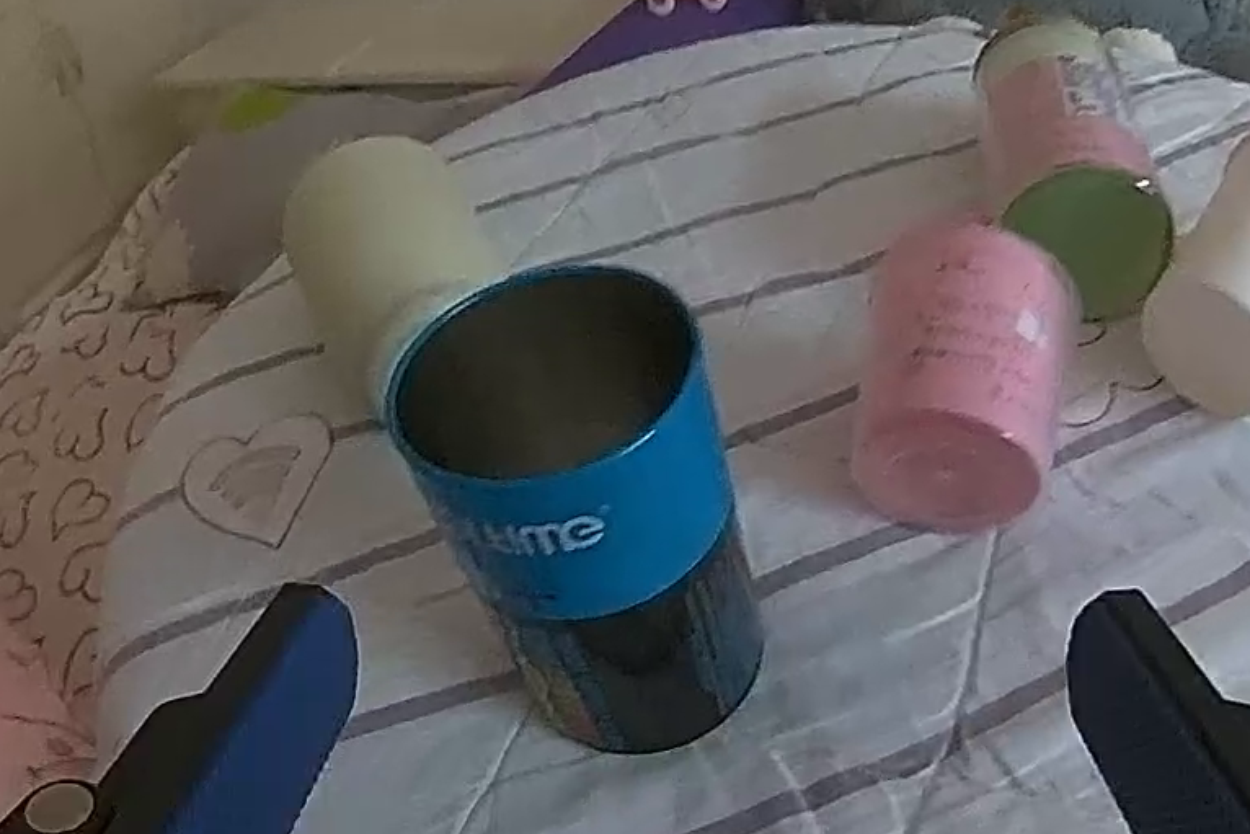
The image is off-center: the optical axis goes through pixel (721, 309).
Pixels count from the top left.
Question: Could you estimate the x, y, z coordinates of the blue metal cup relative to the camera? I'd like them in meters, and the axes are x right, y forward, z up.
Answer: [-0.036, 0.240, -0.022]

